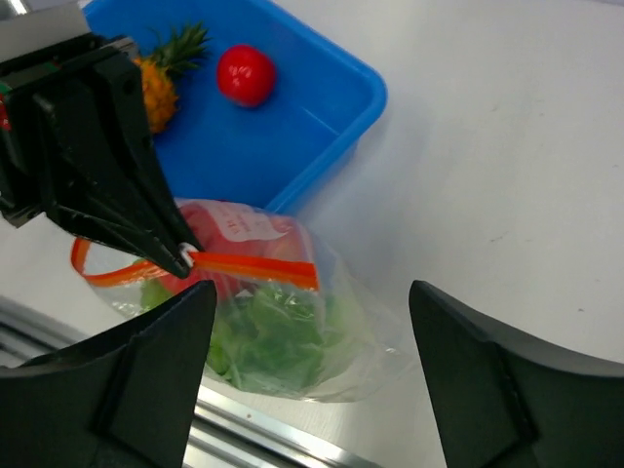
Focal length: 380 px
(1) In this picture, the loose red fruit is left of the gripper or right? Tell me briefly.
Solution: It's left for the loose red fruit.
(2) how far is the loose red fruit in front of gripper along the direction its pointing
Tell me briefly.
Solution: Approximately 40.2cm.
